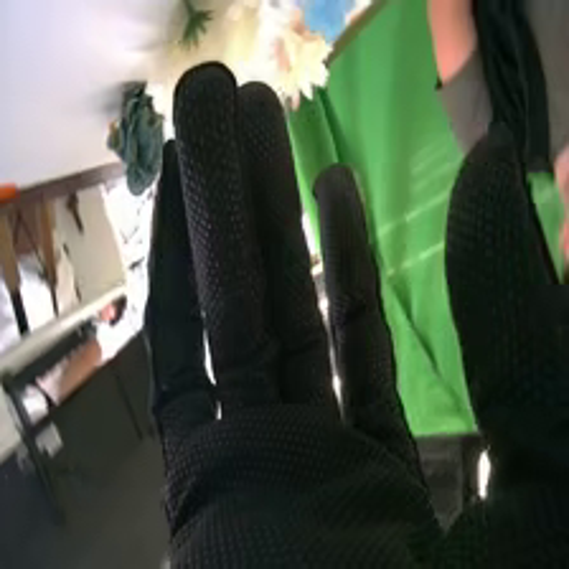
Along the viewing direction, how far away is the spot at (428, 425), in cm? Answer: around 140.2 cm
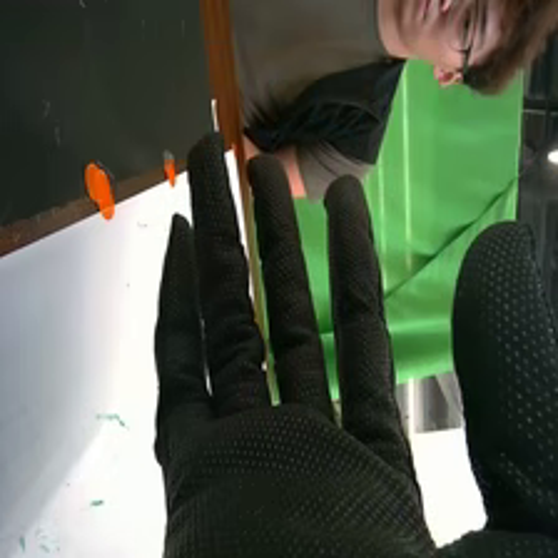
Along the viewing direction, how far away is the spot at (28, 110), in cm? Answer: around 13.6 cm
